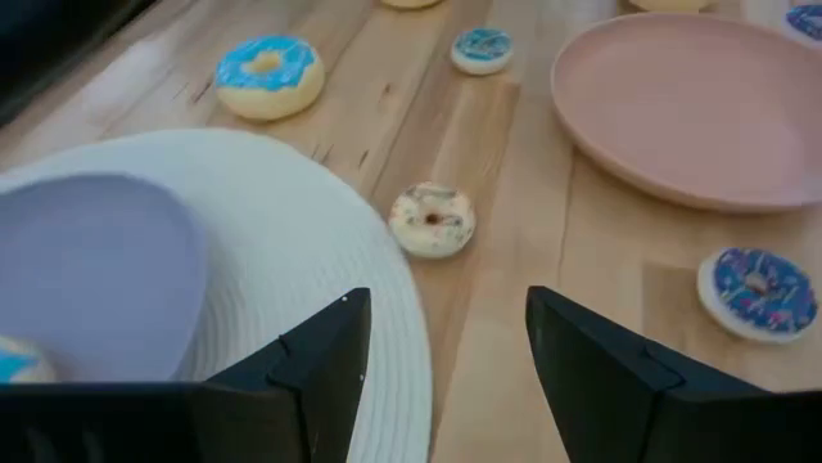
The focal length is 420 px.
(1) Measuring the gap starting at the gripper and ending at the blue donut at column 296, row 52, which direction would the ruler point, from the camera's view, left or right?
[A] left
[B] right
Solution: [A] left
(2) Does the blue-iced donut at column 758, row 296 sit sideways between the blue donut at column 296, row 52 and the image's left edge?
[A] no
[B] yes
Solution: [A] no
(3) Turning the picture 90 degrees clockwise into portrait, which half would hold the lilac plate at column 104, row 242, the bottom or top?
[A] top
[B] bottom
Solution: [A] top
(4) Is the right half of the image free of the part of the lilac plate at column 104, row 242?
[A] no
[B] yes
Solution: [B] yes
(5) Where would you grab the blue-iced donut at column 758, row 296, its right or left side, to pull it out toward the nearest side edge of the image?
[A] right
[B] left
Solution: [A] right
